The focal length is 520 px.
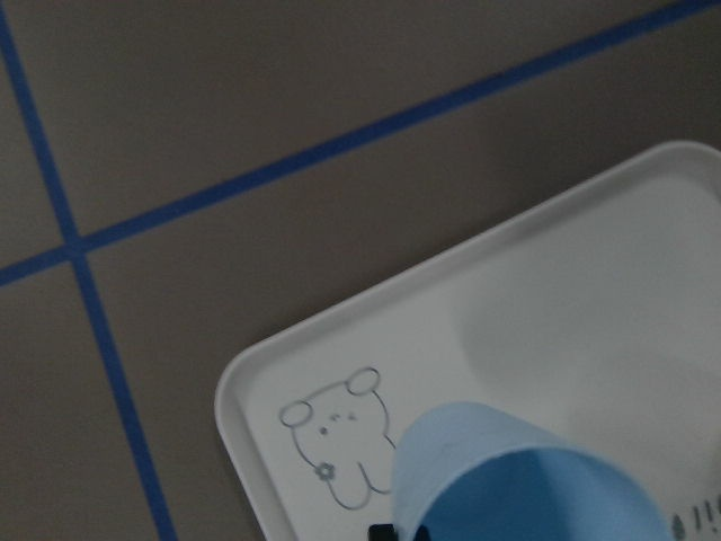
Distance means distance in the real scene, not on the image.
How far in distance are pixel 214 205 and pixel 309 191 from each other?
0.182ft

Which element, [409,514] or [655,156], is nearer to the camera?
[409,514]

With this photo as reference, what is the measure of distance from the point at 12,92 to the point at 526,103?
0.305m

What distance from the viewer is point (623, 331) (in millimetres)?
278

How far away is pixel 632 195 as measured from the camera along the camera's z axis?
28.4 centimetres

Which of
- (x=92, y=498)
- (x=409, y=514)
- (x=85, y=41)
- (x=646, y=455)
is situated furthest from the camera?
(x=85, y=41)

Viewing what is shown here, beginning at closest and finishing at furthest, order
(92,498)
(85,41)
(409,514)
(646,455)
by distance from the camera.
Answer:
(409,514) → (646,455) → (92,498) → (85,41)

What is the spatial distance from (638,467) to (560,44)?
233 millimetres

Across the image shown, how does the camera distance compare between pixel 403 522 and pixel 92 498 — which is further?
pixel 92 498

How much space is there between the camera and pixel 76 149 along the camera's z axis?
1.018 ft

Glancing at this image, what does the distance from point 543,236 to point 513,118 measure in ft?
0.224

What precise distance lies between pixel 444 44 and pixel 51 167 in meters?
0.242

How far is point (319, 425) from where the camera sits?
285mm

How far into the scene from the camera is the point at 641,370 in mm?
275

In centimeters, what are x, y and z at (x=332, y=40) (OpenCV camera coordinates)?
(-1.6, -13.6, 30.4)

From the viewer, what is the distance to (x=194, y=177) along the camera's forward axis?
0.303 m

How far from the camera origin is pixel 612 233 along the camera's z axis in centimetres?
28.3

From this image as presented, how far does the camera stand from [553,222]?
0.936ft

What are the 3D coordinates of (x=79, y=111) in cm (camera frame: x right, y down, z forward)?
(-16.8, -9.7, 31.2)

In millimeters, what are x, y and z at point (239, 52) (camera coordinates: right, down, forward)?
(-71, -130, 308)

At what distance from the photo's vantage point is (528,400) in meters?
0.278

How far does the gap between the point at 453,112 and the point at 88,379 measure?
0.257 meters

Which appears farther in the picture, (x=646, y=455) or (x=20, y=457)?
(x=20, y=457)
